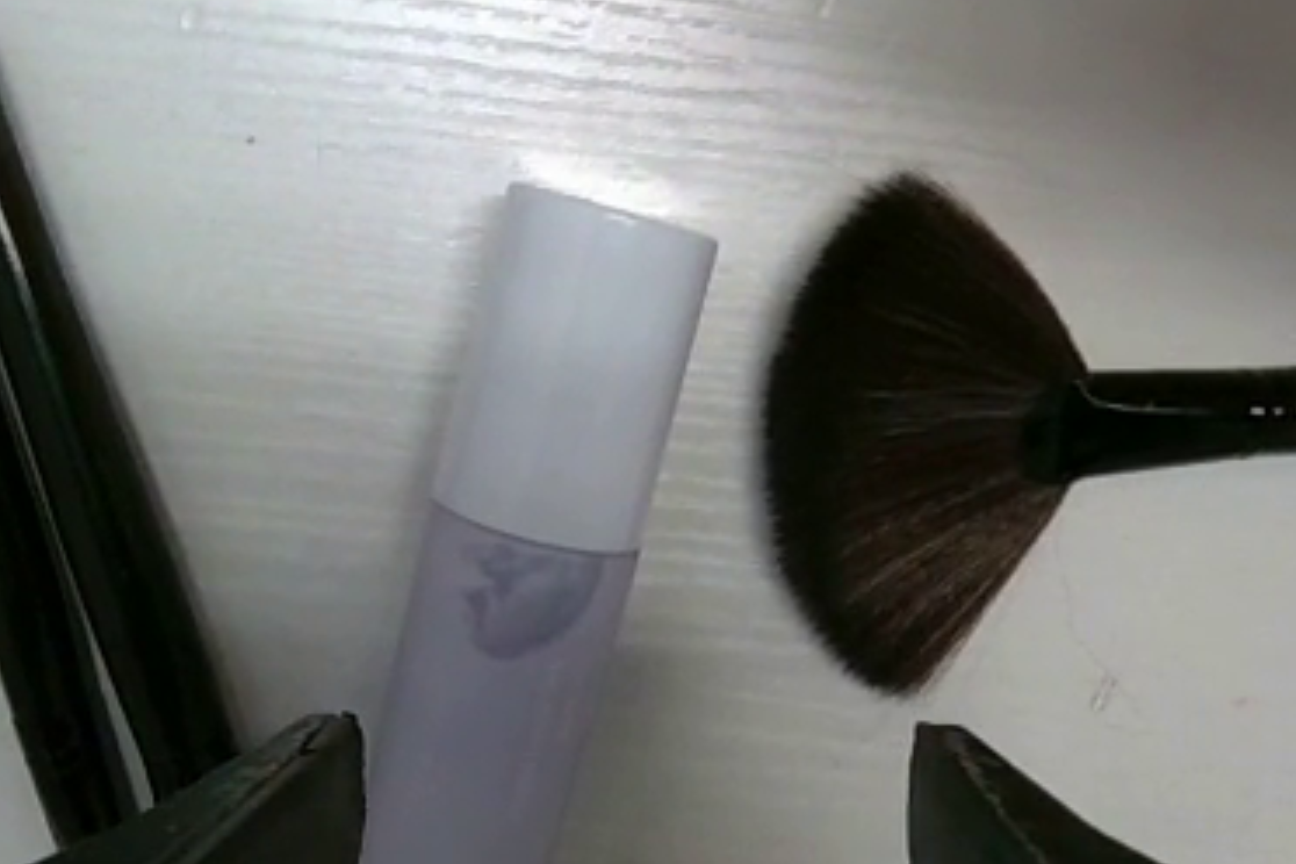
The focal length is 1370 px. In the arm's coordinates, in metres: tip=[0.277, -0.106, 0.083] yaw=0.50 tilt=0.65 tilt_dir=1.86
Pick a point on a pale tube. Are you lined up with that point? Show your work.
Pale tube: pixel (524, 587)
Spot straight below the gripper: (591, 636)
Offset right in the image ≈ -0.010 m
Offset up in the image ≈ 0.008 m
Image right, in the arm's axes = (cos(yaw), sin(yaw)) = (cos(0.50), sin(0.50)) = (0.878, 0.479)
Image up, in the arm's axes = (-sin(yaw), cos(yaw)) = (-0.479, 0.878)
Move = offset right × image right + offset up × image up = -0.010 × (0.878, 0.479) + 0.008 × (-0.479, 0.878) = (-0.013, 0.002) m
New position = tip + move = (0.277, -0.106) + (-0.013, 0.002) = (0.264, -0.104) m
Distance to move = √((-0.013)² + 0.002²) = 0.013 m
Lined up (within 0.02 m)? 0.013 < 0.02, so yes
